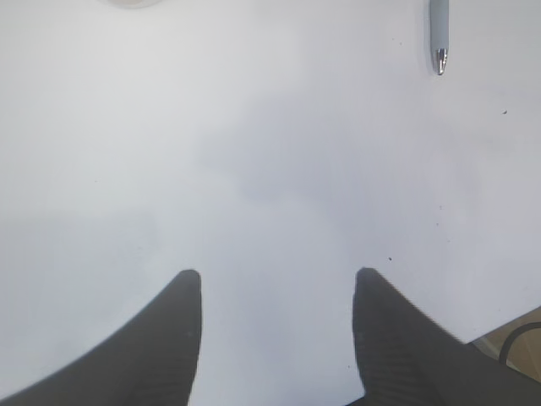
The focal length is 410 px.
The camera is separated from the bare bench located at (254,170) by 24.7 cm.
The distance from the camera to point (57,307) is 22.2 cm.
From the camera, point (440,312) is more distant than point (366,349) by 14.7 cm.
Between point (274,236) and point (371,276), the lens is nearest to point (371,276).
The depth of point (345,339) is 24.3 cm.
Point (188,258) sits 23.5 cm from the camera.
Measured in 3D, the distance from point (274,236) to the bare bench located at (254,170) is 4.1 cm.
